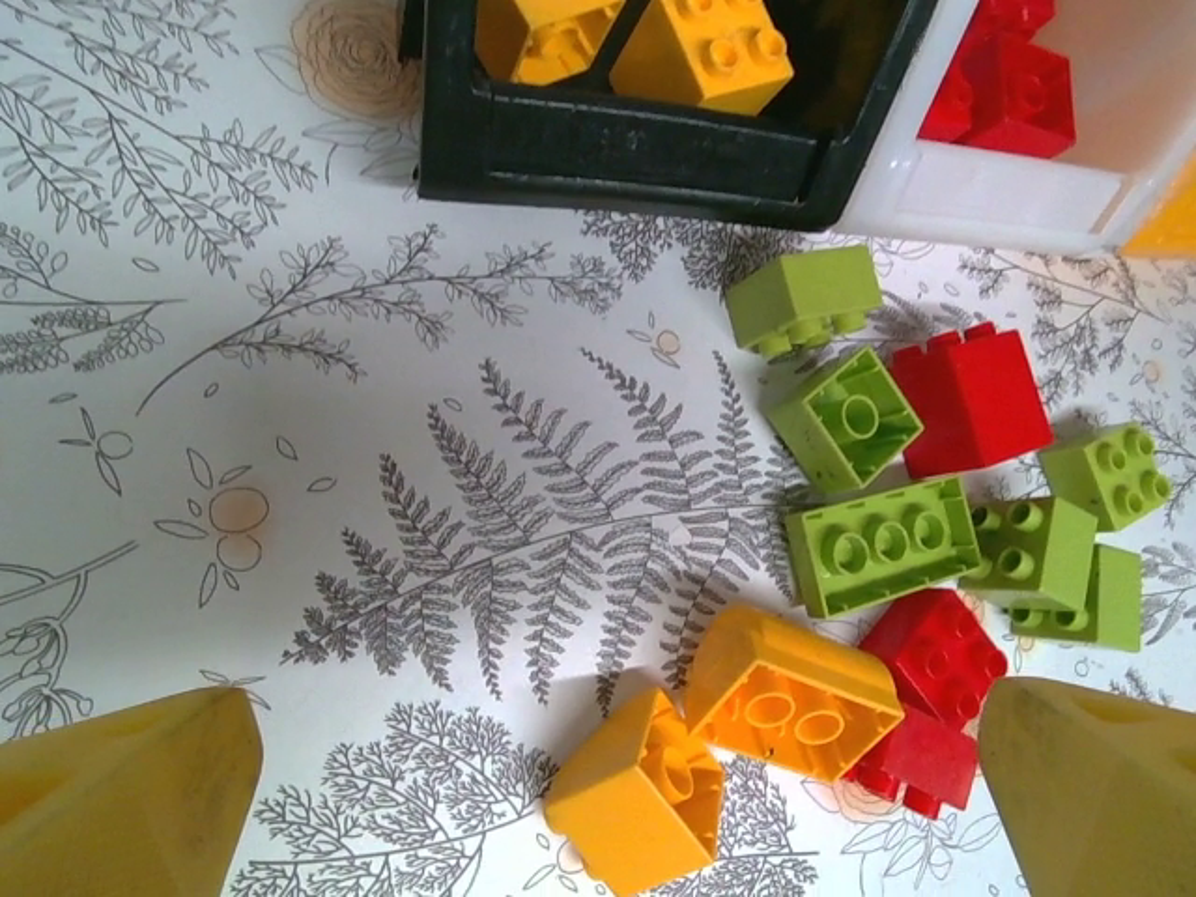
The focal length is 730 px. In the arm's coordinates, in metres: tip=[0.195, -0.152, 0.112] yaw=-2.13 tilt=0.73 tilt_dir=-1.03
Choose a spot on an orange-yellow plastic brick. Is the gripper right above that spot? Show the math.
Orange-yellow plastic brick: at (632, 798)
Going straight down, the gripper lands at: (467, 654)
Gap right in the image ≈ 0.034 m
Gap up in the image ≈ -0.032 m
Image right, in the arm's axes = (cos(yaw), sin(yaw)) = (cos(-2.13), sin(-2.13)) = (-0.531, -0.848)
Image up, in the arm's axes = (-sin(yaw), cos(yaw)) = (0.848, -0.531)
Move = gap right * image right + gap up * image up = 0.034 * (-0.531, -0.848) + (-0.032) * (0.848, -0.531) = (-0.045, -0.012) m
Goal = tip + move = (0.195, -0.152) + (-0.045, -0.012) = (0.150, -0.164) m
Distance to move = sqrt((-0.045)^2 + (-0.012)^2) = 0.047 m
Lined up (within 0.02 m)? 0.047 >= 0.02, so no
